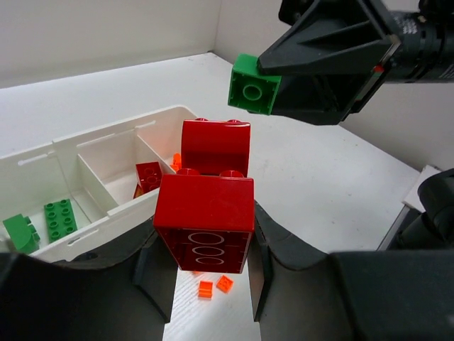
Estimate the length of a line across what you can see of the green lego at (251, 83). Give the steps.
Actual size ≈ 3.2 cm
Opposite edges: (231, 77), (276, 91)
Apparent size = √((276 − 231)² + (91 − 77)²) = 47 px
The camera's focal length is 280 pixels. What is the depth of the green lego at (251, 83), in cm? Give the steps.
Depth = focal length × actual size / apparent size = 280 × 3.2 / 47 = 19.1 cm
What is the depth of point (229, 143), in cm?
13.1
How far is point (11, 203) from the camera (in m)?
0.330
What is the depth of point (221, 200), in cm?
9.6
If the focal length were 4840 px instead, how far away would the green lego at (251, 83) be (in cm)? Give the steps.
Depth = focal length × actual size / apparent size = 4840 × 3.2 / 47 = 329.5 cm
